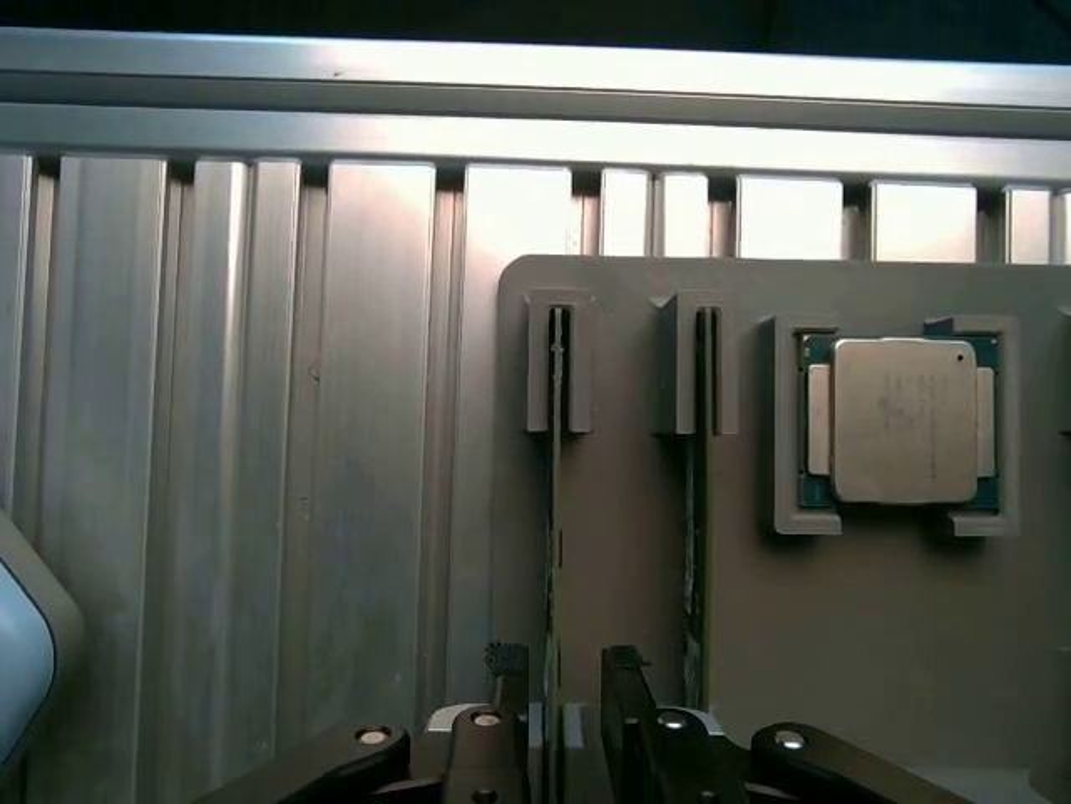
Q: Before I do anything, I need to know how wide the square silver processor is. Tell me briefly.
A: 1.5 inches wide.
